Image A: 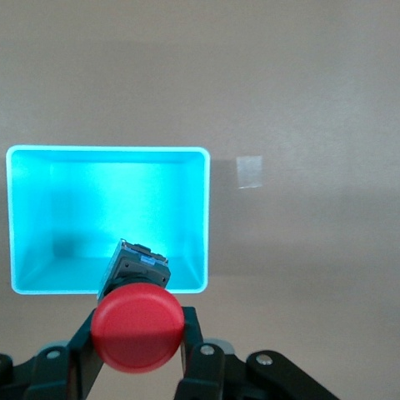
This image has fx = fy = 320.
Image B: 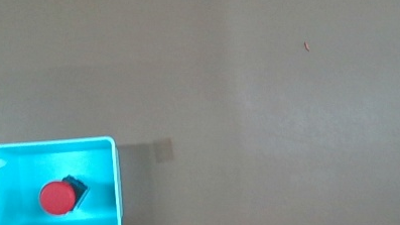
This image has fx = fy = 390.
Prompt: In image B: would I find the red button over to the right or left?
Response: Left.

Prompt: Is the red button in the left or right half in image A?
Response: Left.

